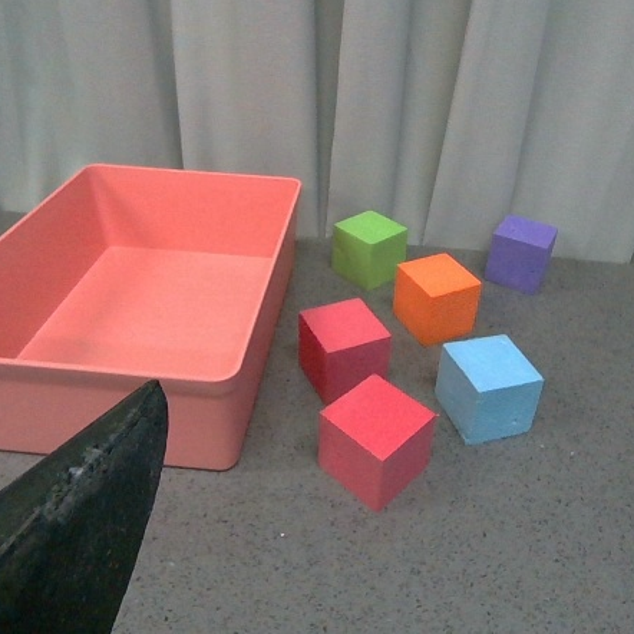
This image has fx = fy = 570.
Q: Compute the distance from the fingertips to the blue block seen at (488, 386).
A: About 345 mm
